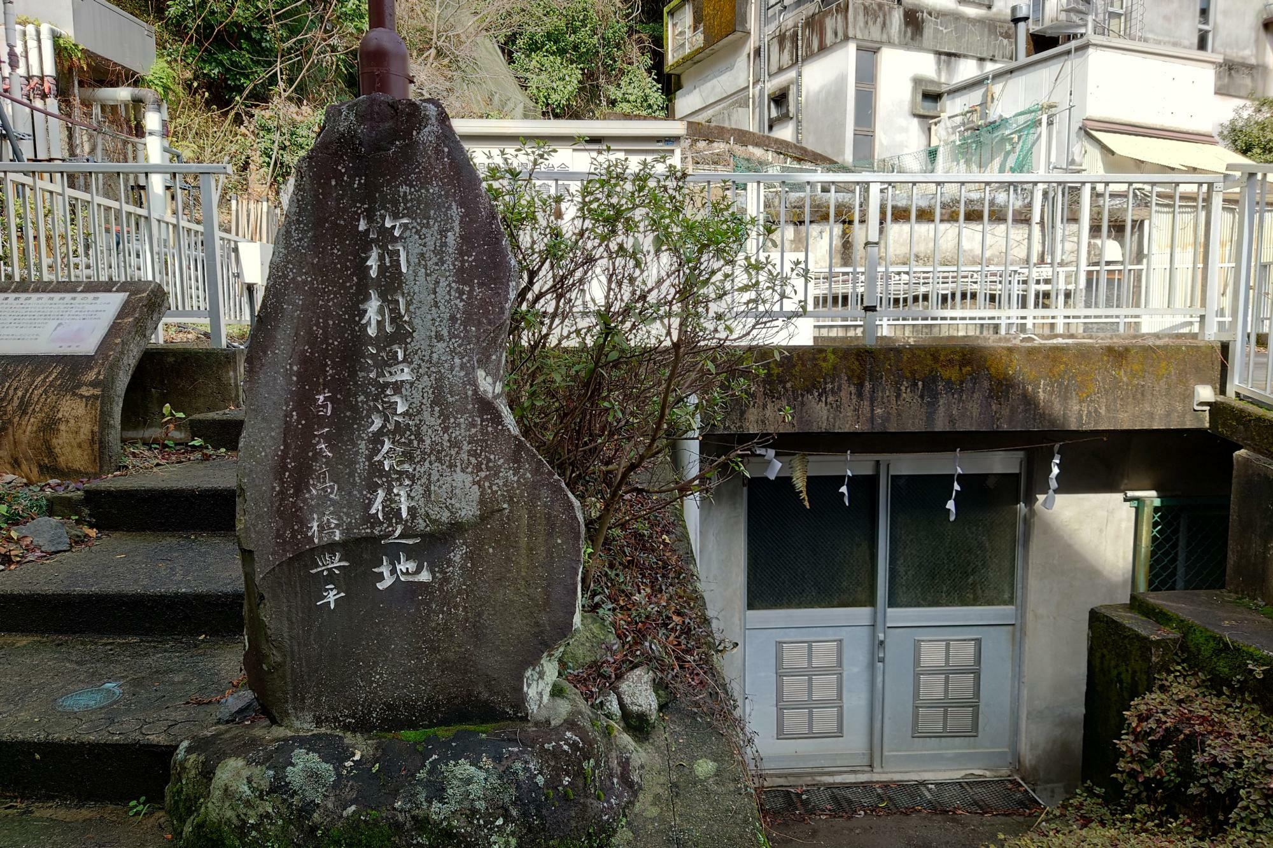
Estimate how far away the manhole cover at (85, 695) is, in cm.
303.1
